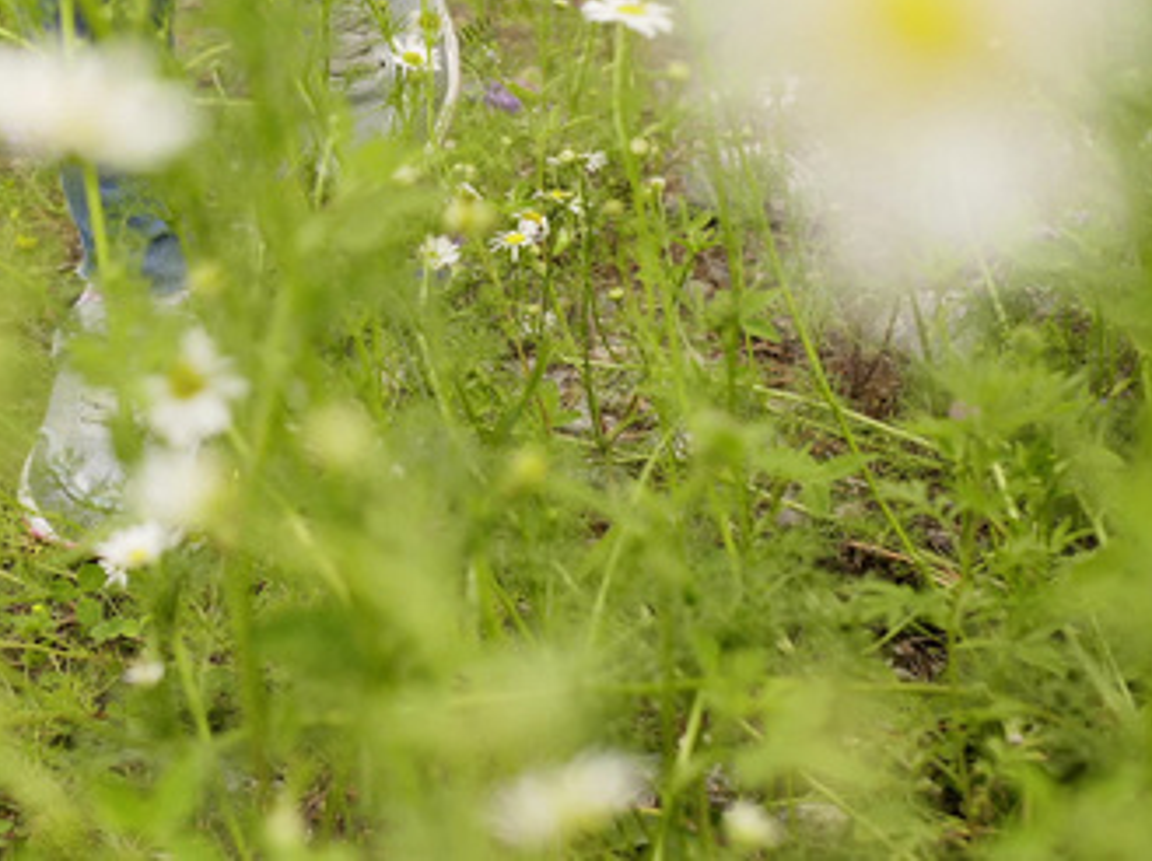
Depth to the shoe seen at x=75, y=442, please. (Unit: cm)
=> 128.5 centimetres
